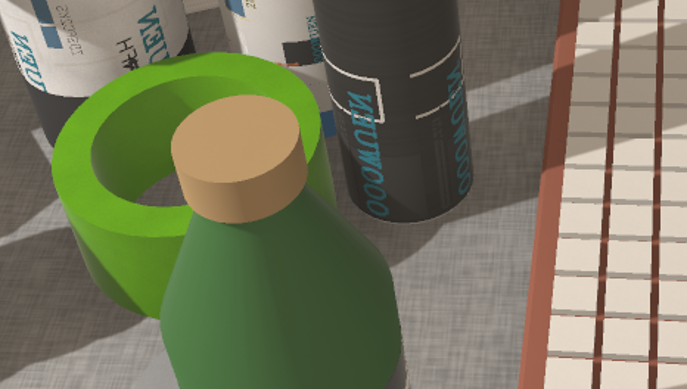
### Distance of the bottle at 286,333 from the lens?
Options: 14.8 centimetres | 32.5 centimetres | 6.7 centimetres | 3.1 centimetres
32.5 centimetres

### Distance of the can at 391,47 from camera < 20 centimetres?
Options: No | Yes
No

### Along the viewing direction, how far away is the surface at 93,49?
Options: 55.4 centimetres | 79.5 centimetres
55.4 centimetres

